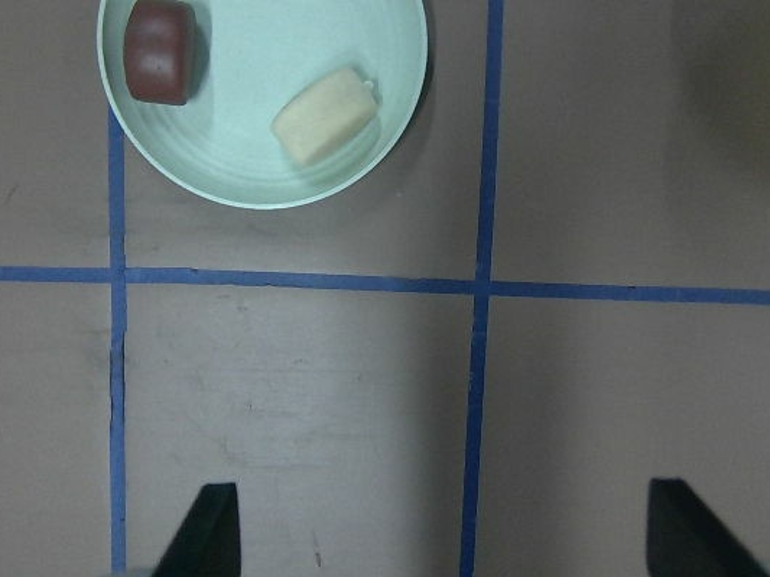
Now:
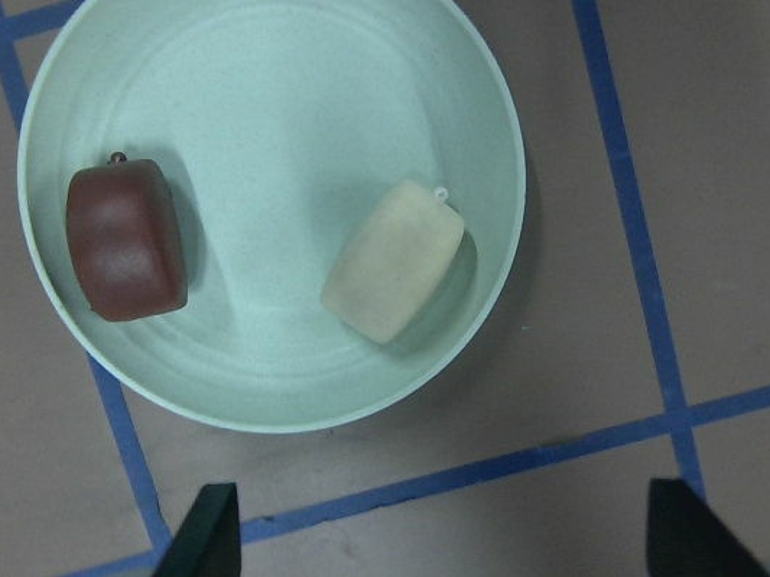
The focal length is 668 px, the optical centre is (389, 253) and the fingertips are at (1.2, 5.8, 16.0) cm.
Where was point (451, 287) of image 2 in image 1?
[359, 149]
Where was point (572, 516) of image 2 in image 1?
[394, 332]
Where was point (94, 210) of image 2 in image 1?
[147, 23]
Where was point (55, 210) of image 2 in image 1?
[120, 18]
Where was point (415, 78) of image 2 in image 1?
[375, 8]
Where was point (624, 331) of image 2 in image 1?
[463, 217]
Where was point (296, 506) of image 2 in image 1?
[214, 267]
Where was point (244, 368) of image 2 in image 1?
[209, 162]
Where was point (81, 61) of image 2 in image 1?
out of view
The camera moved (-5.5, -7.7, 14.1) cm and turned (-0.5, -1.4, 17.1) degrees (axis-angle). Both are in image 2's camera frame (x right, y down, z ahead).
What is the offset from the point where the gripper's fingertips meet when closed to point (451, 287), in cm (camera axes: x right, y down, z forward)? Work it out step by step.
Match in image 1: (359, 149)
Lens distortion: small
Without the rotation = (359, 149) rotated by (0.5, 1.4, -17.1) degrees = (345, 154)
Parallax in y = 154 - 287 = -133 px
Pixels from centre = 154 - 253 = -99 px
Depth = (focal length * move down - pixels from centre * move ahead) / parallax = (668 * (-7.7) - (-99) * 14.1) / (-133) = (-5143.6 - (-1395.9)) / (-133) = -3747.7 / (-133) = 28.2 cm
Right of the camera = (x - centre x) * depth / focal length = (451 - 389) * 28.2 / 668 = 2.6 cm
Down from the camera = (y - centre y) * depth / focal length = (287 - 253) * 28.2 / 668 = 1.4 cm
Offset = (right, down, depth) - fingertips = (2.6, 1.4, 28.2) - (1.2, 5.8, 16.0) = (1.4, -4.4, 12.2) cm
Between the fingers? no
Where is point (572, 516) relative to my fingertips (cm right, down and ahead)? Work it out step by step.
Match in image 1: (394, 332)
Lens distortion: small
Without the rotation = (394, 332) rotated by (0.5, 1.4, -17.1) degrees = (432, 319)
Parallax in y = 319 - 516 = -197 px
Pixels from centre = 319 - 253 = 66 px
Depth = (focal length * move down - pixels from centre * move ahead) / parallax = (668 * (-7.7) - 66 * 14.1) / (-197) = (-5143.6 - 930.6) / (-197) = -6074.2 / (-197) = 30.8 cm
Right of the camera = (x - centre x) * depth / focal length = (572 - 389) * 30.8 / 668 = 8.4 cm
Down from the camera = (y - centre y) * depth / focal length = (516 - 253) * 30.8 / 668 = 12.1 cm
Offset = (right, down, depth) - fingertips = (8.4, 12.1, 30.8) - (1.2, 5.8, 16.0) = (7.2, 6.3, 14.8) cm
Between the fingers? no
